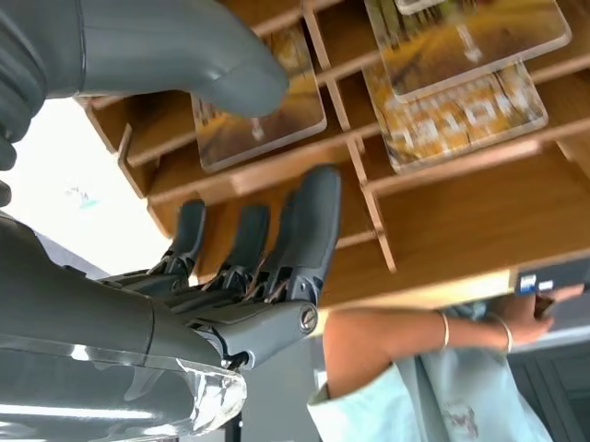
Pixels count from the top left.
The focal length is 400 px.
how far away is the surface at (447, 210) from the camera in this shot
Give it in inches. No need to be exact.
Approximately 8in.
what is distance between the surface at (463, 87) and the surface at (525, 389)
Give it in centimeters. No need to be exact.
I get 364cm.
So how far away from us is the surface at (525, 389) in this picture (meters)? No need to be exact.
3.08m or so.
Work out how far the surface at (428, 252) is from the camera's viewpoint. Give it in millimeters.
206mm from the camera.
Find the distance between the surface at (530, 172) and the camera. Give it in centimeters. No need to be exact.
21cm, roughly.
